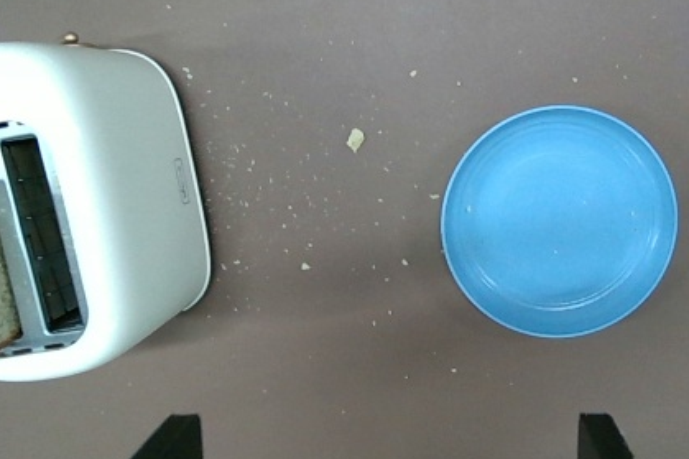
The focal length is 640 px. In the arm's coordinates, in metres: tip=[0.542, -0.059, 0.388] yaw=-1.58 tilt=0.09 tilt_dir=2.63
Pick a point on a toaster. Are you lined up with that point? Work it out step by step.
Toaster: at (71, 130)
Going straight down, the gripper lands at: (439, 183)
Error right in the image ≈ -0.225 m
Error up in the image ≈ 0.063 m
Image right, in the arm's axes = (cos(yaw), sin(yaw)) = (cos(-1.58), sin(-1.58)) = (-0.009, -1.000)
Image up, in the arm's axes = (-sin(yaw), cos(yaw)) = (1.000, -0.009)
Move = error right × image right + error up × image up = -0.225 × (-0.009, -1.000) + 0.063 × (1.000, -0.009) = (0.065, 0.224) m
New position = tip + move = (0.542, -0.059) + (0.065, 0.224) = (0.607, 0.165) m
Distance to move = √(0.065² + 0.224²) = 0.233 m
Lined up (within 0.02 m)? 0.233 ≥ 0.02, so no
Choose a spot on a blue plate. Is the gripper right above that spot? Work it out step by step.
Blue plate: at (561, 199)
Going straight down, the gripper lands at: (439, 183)
Error right in the image ≈ 0.104 m
Error up in the image ≈ -0.014 m
Image right, in the arm's axes = (cos(yaw), sin(yaw)) = (cos(-1.58), sin(-1.58)) = (-0.009, -1.000)
Image up, in the arm's axes = (-sin(yaw), cos(yaw)) = (1.000, -0.009)
Move = error right × image right + error up × image up = 0.104 × (-0.009, -1.000) + (-0.014) × (1.000, -0.009) = (-0.015, -0.104) m
New position = tip + move = (0.542, -0.059) + (-0.015, -0.104) = (0.527, -0.163) m
Distance to move = √((-0.015)² + (-0.104)²) = 0.105 m
Lined up (within 0.02 m)? 0.105 ≥ 0.02, so no
